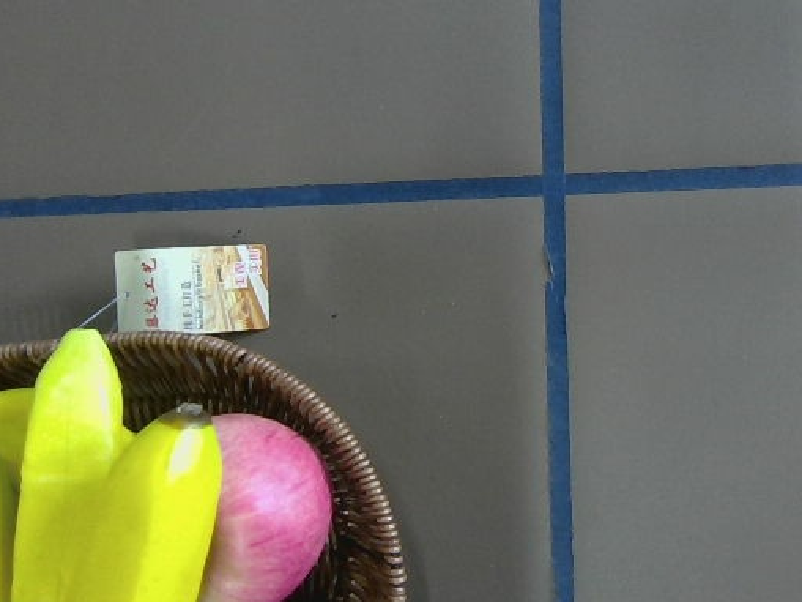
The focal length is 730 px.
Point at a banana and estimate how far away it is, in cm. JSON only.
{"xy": [136, 575], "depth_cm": 24.2}
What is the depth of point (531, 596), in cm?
34.8
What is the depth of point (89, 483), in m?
0.280
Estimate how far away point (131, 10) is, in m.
0.376
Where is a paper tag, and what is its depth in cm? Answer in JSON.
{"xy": [189, 289], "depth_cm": 35.5}
